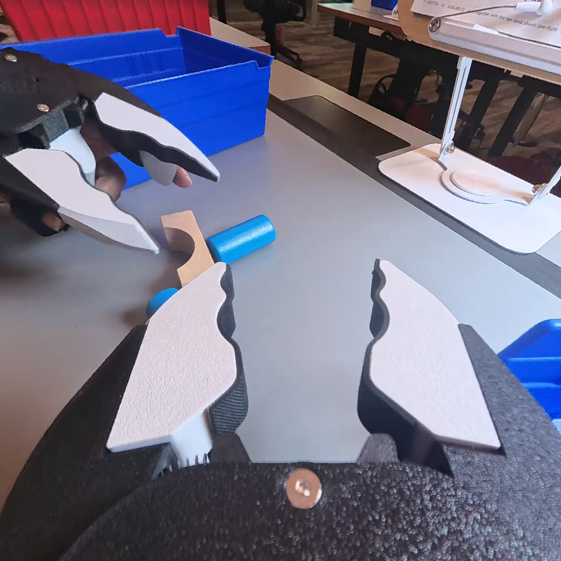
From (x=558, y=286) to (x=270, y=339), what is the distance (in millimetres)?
287

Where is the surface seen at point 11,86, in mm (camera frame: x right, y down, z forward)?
(-162, -118, 195)

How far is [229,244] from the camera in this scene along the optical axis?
265 mm

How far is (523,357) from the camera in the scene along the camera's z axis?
134 millimetres

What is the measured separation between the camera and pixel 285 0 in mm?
2932

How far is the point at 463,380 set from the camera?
6.9 centimetres

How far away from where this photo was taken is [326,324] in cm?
24.1

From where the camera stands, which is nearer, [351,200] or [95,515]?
[95,515]

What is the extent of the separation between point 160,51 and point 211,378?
585 millimetres

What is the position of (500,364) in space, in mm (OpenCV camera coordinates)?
(58, 22, 72)

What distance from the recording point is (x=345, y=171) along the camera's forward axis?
40.6 cm

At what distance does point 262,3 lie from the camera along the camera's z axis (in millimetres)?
2826

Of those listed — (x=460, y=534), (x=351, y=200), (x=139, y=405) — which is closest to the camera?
(x=460, y=534)

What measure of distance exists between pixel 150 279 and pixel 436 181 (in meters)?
0.37

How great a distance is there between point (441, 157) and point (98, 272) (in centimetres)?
45.8

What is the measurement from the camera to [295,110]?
549mm

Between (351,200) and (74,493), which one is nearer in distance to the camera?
(74,493)

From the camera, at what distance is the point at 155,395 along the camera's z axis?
0.07 meters

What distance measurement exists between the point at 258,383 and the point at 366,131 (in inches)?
18.39

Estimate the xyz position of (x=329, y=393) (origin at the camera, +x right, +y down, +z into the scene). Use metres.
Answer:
(0.035, 0.079, 0.203)

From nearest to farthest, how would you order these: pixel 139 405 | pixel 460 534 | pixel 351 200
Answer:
pixel 460 534 < pixel 139 405 < pixel 351 200

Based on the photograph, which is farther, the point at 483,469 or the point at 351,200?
the point at 351,200

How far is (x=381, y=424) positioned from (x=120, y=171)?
0.28m
